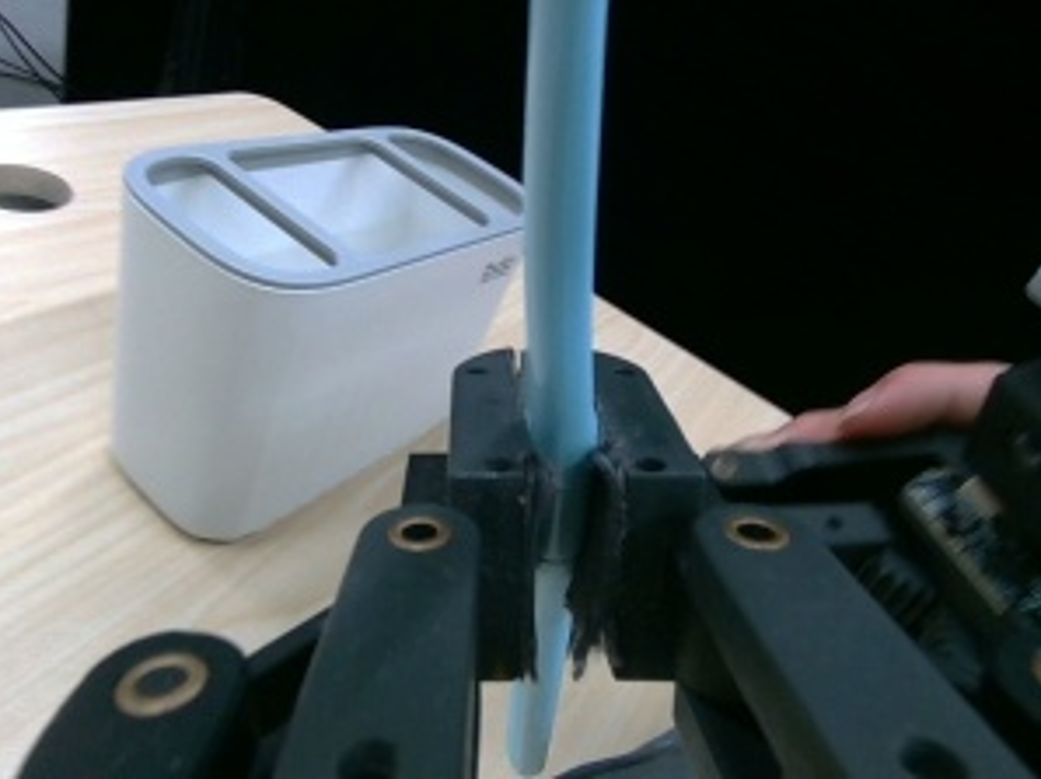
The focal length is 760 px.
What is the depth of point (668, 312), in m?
0.968
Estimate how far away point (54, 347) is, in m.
0.307
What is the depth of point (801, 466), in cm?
17.1
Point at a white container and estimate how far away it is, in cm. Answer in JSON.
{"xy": [323, 246], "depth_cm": 22.1}
